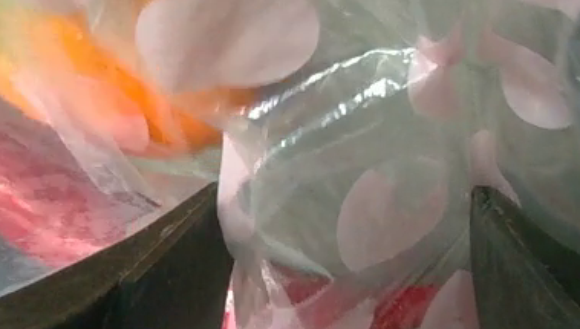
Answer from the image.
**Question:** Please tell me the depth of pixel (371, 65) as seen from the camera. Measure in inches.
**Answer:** About 5.1 in

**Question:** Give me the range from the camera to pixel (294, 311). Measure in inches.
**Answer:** About 5.6 in

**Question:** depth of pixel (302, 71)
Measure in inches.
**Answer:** About 5.2 in

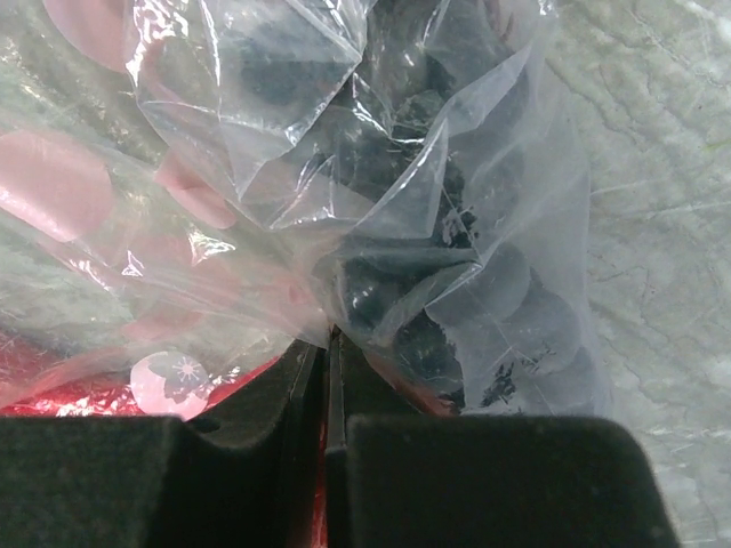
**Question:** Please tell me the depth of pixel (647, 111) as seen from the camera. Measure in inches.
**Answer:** About 4.9 in

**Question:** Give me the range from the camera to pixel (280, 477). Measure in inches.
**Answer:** About 2.4 in

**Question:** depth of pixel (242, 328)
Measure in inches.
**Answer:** About 6.8 in

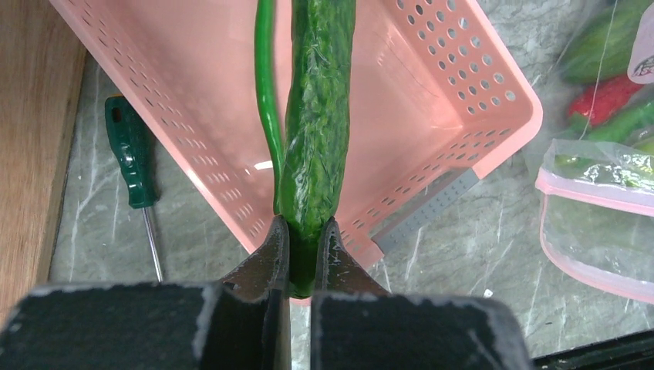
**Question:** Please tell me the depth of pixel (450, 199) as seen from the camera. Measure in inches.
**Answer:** About 8.4 in

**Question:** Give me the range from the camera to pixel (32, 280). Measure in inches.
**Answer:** About 10.0 in

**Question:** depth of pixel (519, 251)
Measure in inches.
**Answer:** About 12.3 in

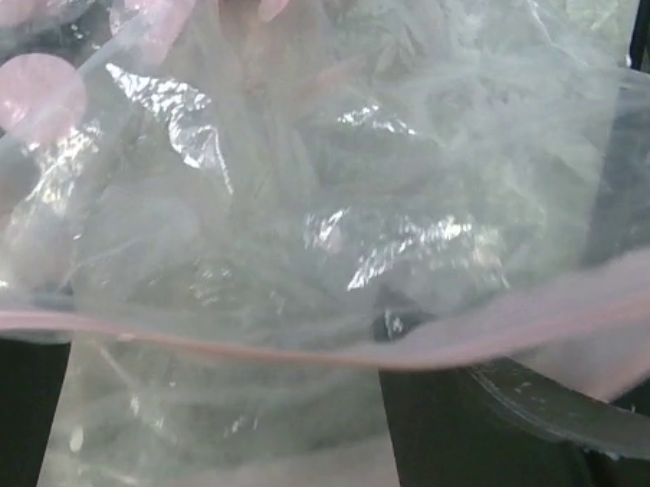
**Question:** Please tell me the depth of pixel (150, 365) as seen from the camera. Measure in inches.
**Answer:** About 8.0 in

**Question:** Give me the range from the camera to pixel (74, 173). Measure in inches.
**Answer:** About 7.0 in

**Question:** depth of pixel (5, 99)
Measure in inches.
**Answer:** About 6.8 in

